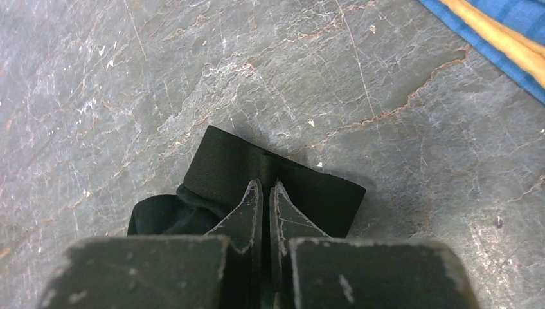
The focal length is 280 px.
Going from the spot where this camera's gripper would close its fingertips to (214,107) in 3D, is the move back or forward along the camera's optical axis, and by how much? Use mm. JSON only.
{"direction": "forward", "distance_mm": 45}

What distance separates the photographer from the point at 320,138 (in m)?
0.153

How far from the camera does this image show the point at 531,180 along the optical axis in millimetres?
107

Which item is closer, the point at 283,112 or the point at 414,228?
the point at 414,228

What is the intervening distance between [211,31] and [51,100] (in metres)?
0.249

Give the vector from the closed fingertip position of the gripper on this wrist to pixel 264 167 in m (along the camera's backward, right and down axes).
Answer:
(-0.005, -0.002, -0.010)

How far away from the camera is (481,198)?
4.50 inches

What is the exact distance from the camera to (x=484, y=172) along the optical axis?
0.377 feet

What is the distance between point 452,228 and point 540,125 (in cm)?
5.2

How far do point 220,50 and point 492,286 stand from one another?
7.78 inches

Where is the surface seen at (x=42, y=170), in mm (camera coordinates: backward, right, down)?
(-319, -265, 18)

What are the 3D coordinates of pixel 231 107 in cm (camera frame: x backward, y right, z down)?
(-18.7, -2.7, -3.2)

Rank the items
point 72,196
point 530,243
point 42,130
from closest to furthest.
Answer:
point 530,243
point 72,196
point 42,130

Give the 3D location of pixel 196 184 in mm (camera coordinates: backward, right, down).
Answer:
(-175, -47, 18)

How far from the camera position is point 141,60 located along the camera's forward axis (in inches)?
9.58

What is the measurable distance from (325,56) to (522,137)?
3.80 inches

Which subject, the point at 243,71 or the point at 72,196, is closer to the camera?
the point at 243,71

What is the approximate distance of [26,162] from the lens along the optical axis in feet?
1.130

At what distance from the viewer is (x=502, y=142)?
0.370 feet

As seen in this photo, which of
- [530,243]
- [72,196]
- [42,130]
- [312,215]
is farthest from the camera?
[42,130]

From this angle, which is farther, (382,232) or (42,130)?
(42,130)

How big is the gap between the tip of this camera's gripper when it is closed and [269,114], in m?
0.047

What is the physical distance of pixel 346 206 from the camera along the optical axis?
13.8 cm

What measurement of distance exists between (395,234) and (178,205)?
13.5cm

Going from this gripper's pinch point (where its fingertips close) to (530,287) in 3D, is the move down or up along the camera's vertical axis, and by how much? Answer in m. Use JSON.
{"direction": "down", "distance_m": 0.033}

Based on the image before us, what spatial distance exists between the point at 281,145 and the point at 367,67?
63mm

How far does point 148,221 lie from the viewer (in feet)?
0.631
